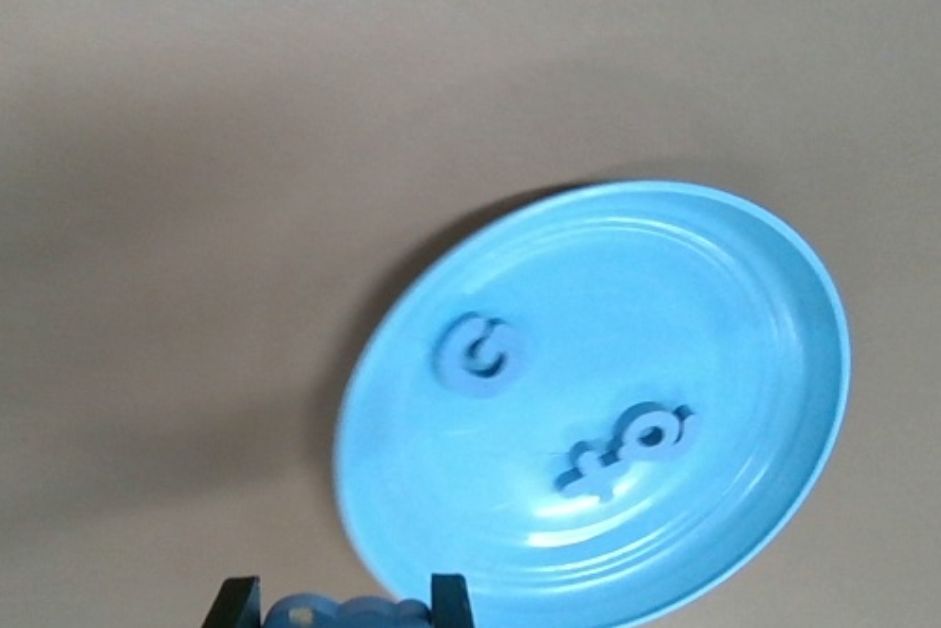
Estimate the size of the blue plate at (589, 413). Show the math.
Actual span ≈ 19.5 cm
Edge pixels: (348, 533), (834, 290)
Span in pixels = sqrt((834 - 348)^2 + (533 - 290)^2) = 543 px
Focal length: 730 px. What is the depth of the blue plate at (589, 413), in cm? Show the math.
Depth = focal length * actual span / span in pixels = 730 * 19.5 / 543 = 26.2 cm
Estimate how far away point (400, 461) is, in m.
0.275
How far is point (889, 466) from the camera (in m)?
0.331
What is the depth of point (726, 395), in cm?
29.1
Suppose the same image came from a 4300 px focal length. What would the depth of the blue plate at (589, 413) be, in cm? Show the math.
Depth = focal length * actual span / span in pixels = 4300 * 19.5 / 543 = 154.4 cm
